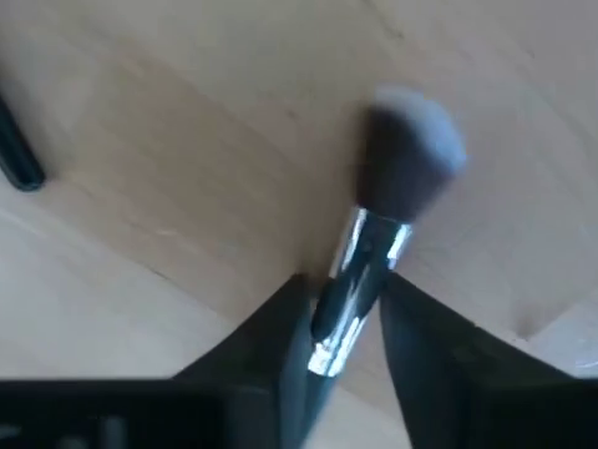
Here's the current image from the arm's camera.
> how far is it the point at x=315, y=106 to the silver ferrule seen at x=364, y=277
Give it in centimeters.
4.4 cm
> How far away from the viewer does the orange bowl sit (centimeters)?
Orange bowl not visible
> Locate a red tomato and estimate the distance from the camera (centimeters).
Not found
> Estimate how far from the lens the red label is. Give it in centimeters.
Not visible
